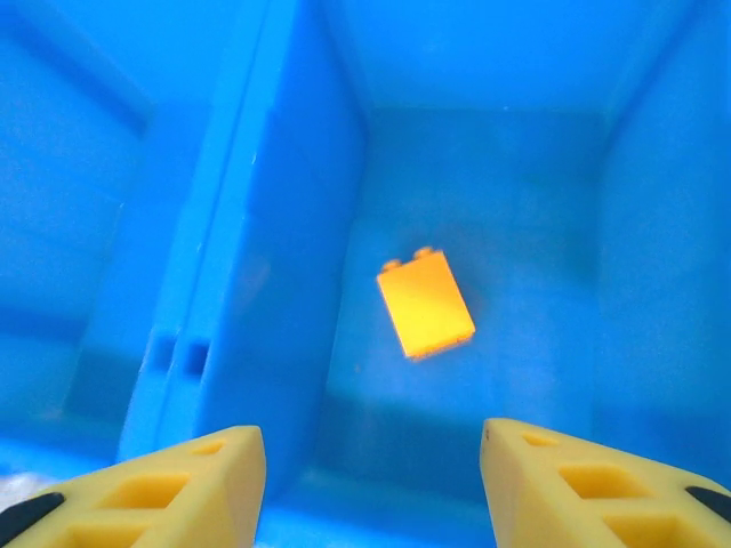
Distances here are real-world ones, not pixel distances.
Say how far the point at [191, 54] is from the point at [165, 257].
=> 11.4 cm
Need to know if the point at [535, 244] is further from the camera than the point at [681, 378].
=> yes
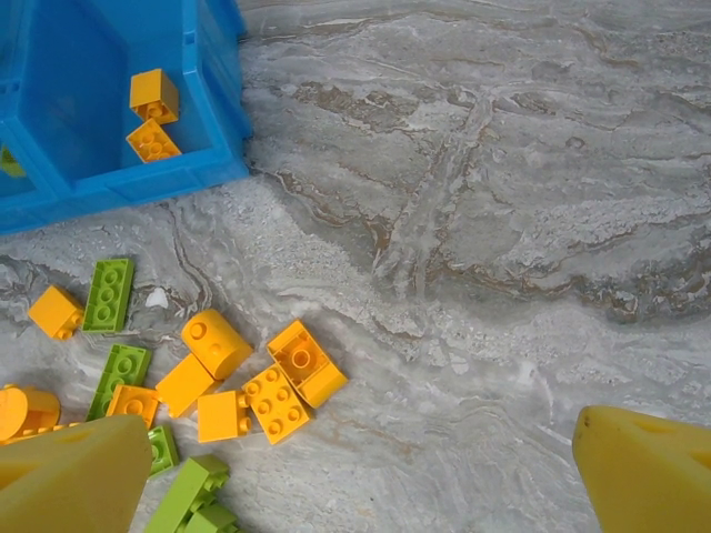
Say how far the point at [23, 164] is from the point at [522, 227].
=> 39.4 cm
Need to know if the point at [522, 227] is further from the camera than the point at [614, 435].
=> yes
